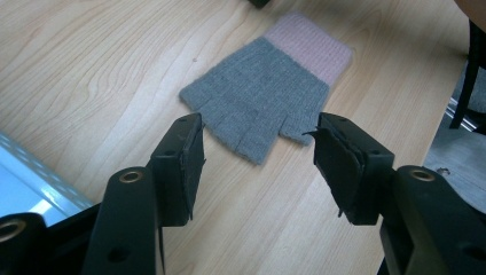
Query: depth from camera for the glove
In millimetres, please.
Result: 231
Query: depth from camera for the pink ribbed cuff
In millimetres, please.
Result: 262
Query: Check the length of the pink ribbed cuff. In millimetres, please.
Result: 85
